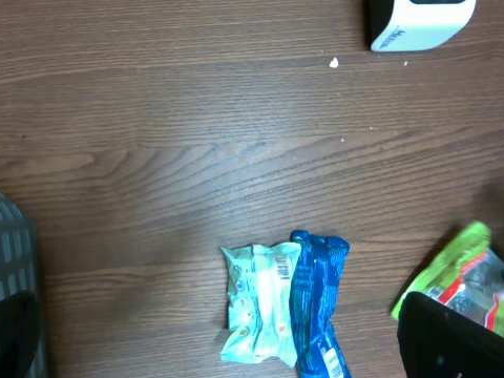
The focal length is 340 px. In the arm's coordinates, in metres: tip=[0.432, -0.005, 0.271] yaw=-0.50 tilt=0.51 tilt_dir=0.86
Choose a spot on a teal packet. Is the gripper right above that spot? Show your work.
Teal packet: at (260, 266)
Spot straight below the gripper: (183, 230)
Offset right in the picture ≈ 0.079 m
Offset up in the picture ≈ -0.034 m
Picture right, in the arm's axes = (cos(yaw), sin(yaw)) = (cos(-0.50), sin(-0.50)) = (0.878, -0.479)
Picture up, in the arm's axes = (-sin(yaw), cos(yaw)) = (0.479, 0.878)
Move = offset right · picture right + offset up · picture up = 0.079 · (0.878, -0.479) + (-0.034) · (0.479, 0.878) = (0.053, -0.068) m
Goal = tip + move = (0.432, -0.005) + (0.053, -0.068) = (0.485, -0.073) m
Length of the move = √(0.053² + (-0.068)²) = 0.086 m
Lined up (within 0.02 m)? 0.086 ≥ 0.02, so no
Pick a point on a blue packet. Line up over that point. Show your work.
Blue packet: at (319, 294)
Spot straight below the gripper: (183, 230)
Offset right in the picture ≈ 0.141 m
Offset up in the picture ≈ -0.063 m
Picture right, in the arm's axes = (cos(yaw), sin(yaw)) = (cos(-0.50), sin(-0.50)) = (0.878, -0.479)
Picture up, in the arm's axes = (-sin(yaw), cos(yaw)) = (0.479, 0.878)
Move = offset right · picture right + offset up · picture up = 0.141 · (0.878, -0.479) + (-0.063) · (0.479, 0.878) = (0.094, -0.123) m
Goal = tip + move = (0.432, -0.005) + (0.094, -0.123) = (0.526, -0.128) m
Length of the move = √(0.094² + (-0.123)²) = 0.155 m
Already lined up (within 0.02 m)? 0.155 ≥ 0.02, so no
